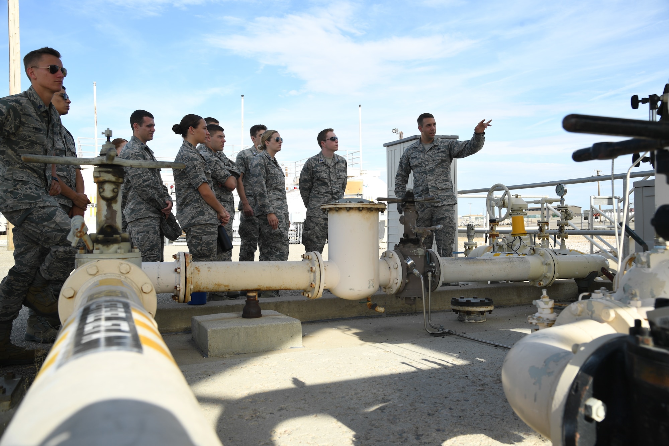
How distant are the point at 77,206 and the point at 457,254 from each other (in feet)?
14.5

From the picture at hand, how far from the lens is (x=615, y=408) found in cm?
100

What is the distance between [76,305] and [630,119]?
1.43 metres

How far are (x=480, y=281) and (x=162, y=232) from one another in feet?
9.76

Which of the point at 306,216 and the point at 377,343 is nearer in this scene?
the point at 377,343

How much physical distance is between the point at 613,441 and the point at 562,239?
14.3ft

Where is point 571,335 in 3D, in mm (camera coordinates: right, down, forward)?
(673, 320, 1354)

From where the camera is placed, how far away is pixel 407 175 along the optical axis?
17.9 feet

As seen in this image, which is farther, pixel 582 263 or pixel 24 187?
pixel 582 263

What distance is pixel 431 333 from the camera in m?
3.58

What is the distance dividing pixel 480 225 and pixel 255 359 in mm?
30239

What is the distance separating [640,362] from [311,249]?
4375 millimetres

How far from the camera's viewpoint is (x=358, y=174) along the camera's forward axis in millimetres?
26281

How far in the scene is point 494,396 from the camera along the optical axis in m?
2.29

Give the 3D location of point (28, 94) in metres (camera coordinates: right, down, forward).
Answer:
(-1.96, -0.82, 3.05)

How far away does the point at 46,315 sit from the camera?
324 cm

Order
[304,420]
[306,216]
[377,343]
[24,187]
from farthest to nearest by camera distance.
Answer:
[306,216] → [377,343] → [24,187] → [304,420]

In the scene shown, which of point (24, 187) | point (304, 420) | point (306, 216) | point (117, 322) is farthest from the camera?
point (306, 216)

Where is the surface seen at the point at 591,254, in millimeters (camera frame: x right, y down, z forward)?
(2617, 323, 4859)

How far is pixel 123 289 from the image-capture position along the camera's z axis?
4.63 feet

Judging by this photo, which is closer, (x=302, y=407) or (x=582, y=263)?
(x=302, y=407)

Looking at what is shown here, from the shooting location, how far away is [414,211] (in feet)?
12.1

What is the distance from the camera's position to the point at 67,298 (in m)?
1.61
